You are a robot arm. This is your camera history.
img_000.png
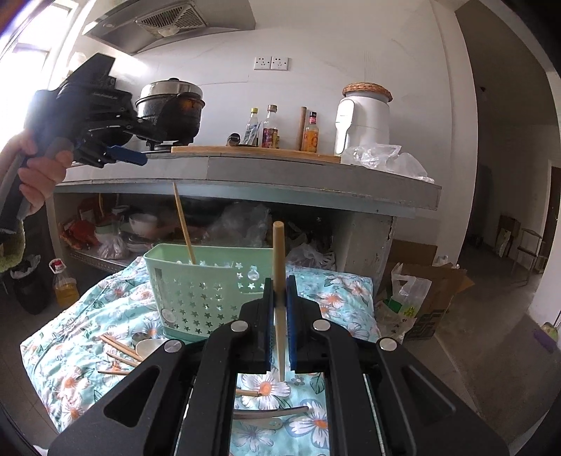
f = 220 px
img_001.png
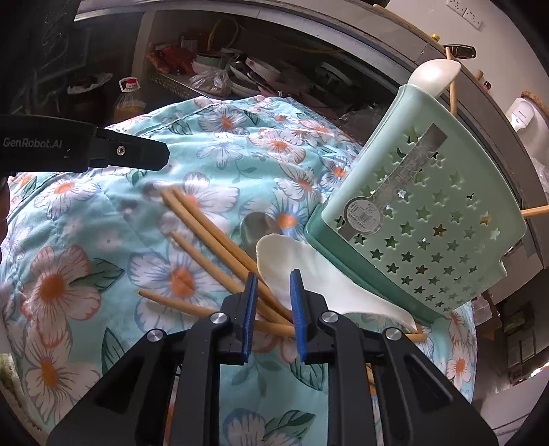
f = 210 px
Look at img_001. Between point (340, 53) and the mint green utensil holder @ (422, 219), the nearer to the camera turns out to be the mint green utensil holder @ (422, 219).
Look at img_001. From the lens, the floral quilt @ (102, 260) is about 3.9 in away.
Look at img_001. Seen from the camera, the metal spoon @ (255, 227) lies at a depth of 6.1 in.
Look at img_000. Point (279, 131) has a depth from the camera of 38.3 in.
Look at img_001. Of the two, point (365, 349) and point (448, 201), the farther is point (448, 201).
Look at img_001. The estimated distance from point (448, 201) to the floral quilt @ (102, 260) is 8.6 in.
